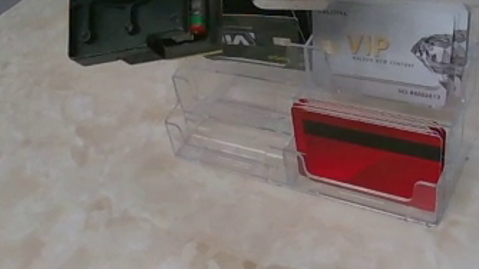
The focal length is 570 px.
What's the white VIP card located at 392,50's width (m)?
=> That'd be about 0.057 meters.
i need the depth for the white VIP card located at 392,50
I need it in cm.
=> Its depth is about 32.7 centimeters.
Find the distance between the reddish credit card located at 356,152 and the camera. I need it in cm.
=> I'd estimate 33.6 centimeters.
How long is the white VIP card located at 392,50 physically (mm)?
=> Maybe 89 millimeters.
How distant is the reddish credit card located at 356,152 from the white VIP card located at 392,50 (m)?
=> About 0.063 meters, straight-line.
